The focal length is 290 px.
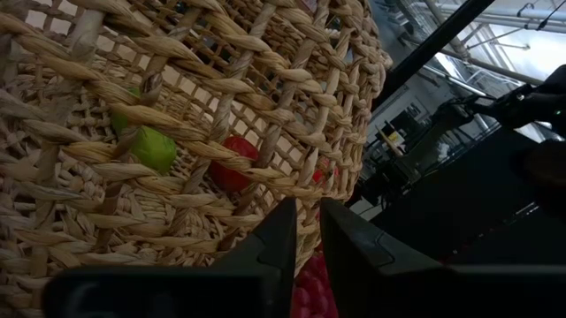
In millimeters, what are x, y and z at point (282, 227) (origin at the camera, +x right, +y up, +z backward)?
(-1, -18, -77)

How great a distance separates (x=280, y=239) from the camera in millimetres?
70

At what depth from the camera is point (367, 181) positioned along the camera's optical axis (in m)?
0.969

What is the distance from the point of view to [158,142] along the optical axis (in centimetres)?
26.5

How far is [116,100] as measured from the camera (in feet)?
0.283

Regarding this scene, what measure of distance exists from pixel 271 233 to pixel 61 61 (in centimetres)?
7.4

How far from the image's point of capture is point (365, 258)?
0.063 meters

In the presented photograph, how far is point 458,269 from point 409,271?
0.067 feet

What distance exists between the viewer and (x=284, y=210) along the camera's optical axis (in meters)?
0.089

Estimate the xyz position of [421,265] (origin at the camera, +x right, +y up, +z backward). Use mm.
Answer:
(28, -21, -59)

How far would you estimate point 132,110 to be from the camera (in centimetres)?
8.6

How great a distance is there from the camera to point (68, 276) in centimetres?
3.3

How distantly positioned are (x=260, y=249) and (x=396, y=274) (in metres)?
0.029

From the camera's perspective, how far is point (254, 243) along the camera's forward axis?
0.222ft

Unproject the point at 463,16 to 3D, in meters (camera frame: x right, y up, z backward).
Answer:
(0.422, 0.345, -0.671)
